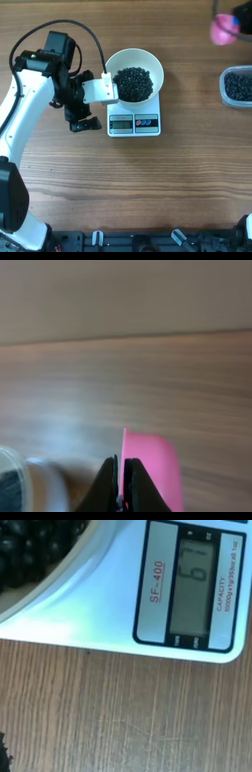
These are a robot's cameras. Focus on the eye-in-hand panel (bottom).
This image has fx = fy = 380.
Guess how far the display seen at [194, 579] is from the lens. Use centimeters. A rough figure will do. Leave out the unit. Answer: 20
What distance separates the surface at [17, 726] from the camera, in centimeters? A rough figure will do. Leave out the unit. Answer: 24
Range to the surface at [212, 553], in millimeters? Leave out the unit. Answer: 199
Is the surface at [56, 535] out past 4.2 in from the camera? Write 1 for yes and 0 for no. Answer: 1
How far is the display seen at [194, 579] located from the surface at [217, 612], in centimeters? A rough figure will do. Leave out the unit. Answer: 2
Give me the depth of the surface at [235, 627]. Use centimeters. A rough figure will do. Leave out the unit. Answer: 20
